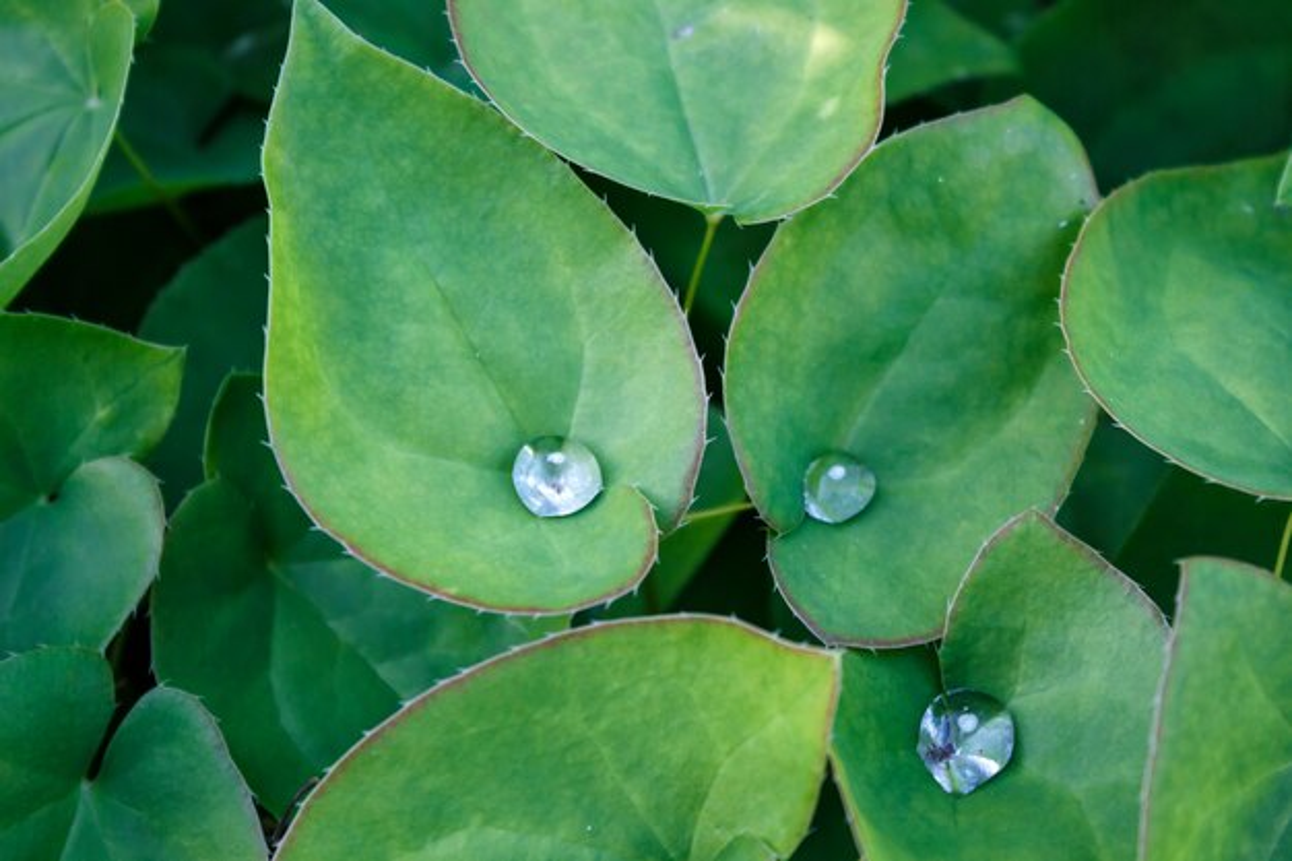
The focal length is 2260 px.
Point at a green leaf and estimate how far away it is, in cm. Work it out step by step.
Location: (913, 364)
Endpoints: (834, 641), (991, 108)
Apparent size = √((991 − 834)² + (641 − 108)²) = 556 px
Physical size ≈ 4.5 cm
Distance = focal length × physical size / apparent size = 2260 × 4.5 / 556 = 18.3 cm
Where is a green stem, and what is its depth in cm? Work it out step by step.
Location: (155, 186)
Endpoints: (114, 133), (201, 242)
Apparent size = √((201 − 114)² + (242 − 133)²) = 139 px
Physical size ≈ 1.4 cm
Distance = focal length × physical size / apparent size = 2260 × 1.4 / 139 = 22.8 cm
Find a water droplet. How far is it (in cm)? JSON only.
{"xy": [964, 740], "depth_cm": 16.9}
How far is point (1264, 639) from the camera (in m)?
0.162
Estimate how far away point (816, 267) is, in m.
0.184
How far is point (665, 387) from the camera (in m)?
0.175
